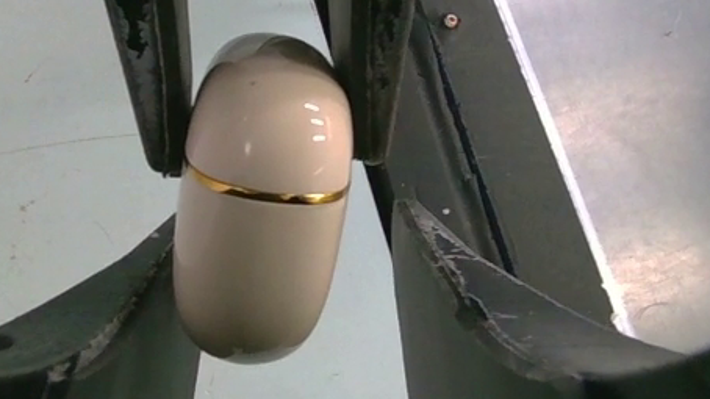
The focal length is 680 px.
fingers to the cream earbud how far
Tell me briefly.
70 millimeters in a straight line.
